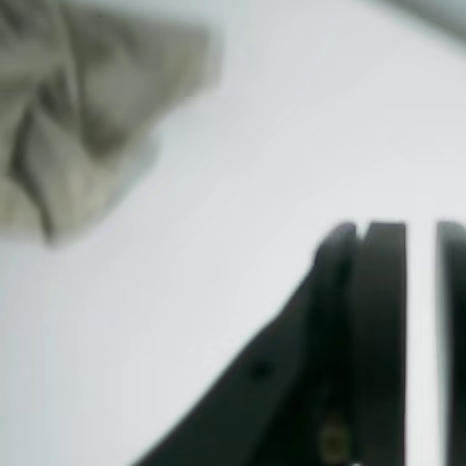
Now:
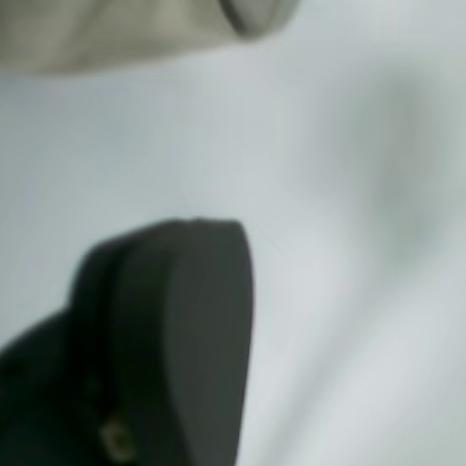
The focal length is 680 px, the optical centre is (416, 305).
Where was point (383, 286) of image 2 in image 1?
[107, 343]
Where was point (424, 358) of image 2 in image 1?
[130, 383]
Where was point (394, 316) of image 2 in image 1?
[113, 360]
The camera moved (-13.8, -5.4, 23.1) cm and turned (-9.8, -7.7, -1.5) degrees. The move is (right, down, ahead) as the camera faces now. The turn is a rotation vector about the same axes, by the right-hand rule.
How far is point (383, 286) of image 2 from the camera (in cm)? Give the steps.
Same point in image 1: (107, 343)
Lens distortion: small
Corrected for the turn = (107, 343) rotated by (9.8, 7.7, 1.5) degrees = (211, 221)
Shift in x = 211 − 383 = -172 px
Pixels from centre = 211 − 416 = -205 px
Depth = (focal length × move right − pixels from centre × move ahead) / shift = (680 × (-13.8) − (-205) × 23.1) / (-172) = (-9384 − (-4735.5)) / (-172) = -4648.5 / (-172) = 27.0 cm
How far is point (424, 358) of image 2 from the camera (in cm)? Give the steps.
Same point in image 1: (130, 383)
Lens distortion: small
Corrected for the turn = (130, 383) rotated by (9.8, 7.7, 1.5) degrees = (233, 259)
Shift in x = 233 − 424 = -191 px
Pixels from centre = 233 − 416 = -183 px
Depth = (focal length × move right − pixels from centre × move ahead) / shift = (680 × (-13.8) − (-183) × 23.1) / (-191) = (-9384 − (-4227.3)) / (-191) = -5156.7 / (-191) = 27.0 cm
